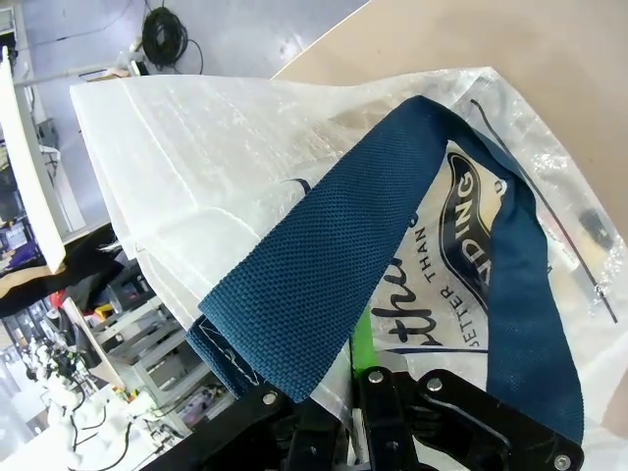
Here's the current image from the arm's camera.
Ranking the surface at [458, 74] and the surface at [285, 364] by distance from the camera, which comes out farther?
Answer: surface at [458, 74]
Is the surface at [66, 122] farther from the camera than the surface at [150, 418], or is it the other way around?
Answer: surface at [66, 122]
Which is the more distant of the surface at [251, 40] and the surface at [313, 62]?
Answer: surface at [251, 40]
